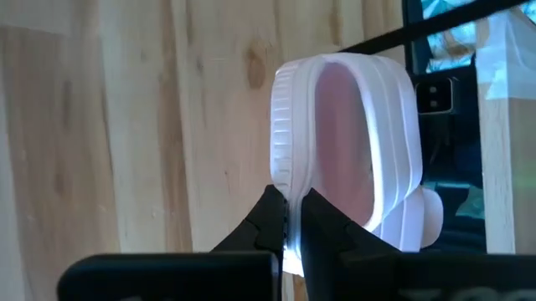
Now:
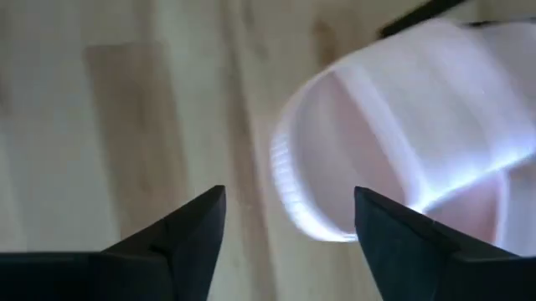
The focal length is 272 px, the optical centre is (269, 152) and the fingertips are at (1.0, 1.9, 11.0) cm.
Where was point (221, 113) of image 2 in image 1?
[152, 119]
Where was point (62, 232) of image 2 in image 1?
out of view
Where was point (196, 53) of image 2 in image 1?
[132, 56]
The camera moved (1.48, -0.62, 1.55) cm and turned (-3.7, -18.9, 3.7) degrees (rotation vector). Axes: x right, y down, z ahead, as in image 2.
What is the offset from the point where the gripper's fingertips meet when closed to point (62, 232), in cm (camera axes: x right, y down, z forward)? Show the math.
Match in image 1: out of view, so can't triangulate
Estimated depth ≈ 14.6 cm
Right of the camera ≈ -11.3 cm
Down from the camera ≈ 4.3 cm
Offset = (right, down, depth) - fingertips = (-11.3, 4.3, 14.6) - (1.0, 1.9, 11.0) = (-12.3, 2.4, 3.6) cm
If I closed now, would that point be between the fingertips? no
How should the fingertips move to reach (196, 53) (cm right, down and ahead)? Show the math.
Match in image 1: (132, 56)
Lens distortion: small
With the camera's turn undone = (132, 56) rotated by (3.7, 18.9, -3.7) degrees = (224, 52)
Shift in x = 224 - 196 = 28 px
Pixels from centre = 224 - 269 = -45 px
Depth = (focal length × move right - pixels from centre × move ahead) / shift = (272 × 1.48 - (-45) × 1.55) / 28 = (402.56 - (-69.75)) / 28 = 472.31 / 28 = 16.9 cm
Right of the camera = (x - centre x) × depth / focal length = (196 - 269) × 16.9 / 272 = -4.5 cm
Down from the camera = (y - centre y) × depth / focal length = (53 - 152) × 16.9 / 272 = -6.2 cm
Offset = (right, down, depth) - fingertips = (-4.5, -6.2, 16.9) - (1.0, 1.9, 11.0) = (-5.5, -8.1, 5.9) cm
If I closed now, would that point be between the fingertips? no
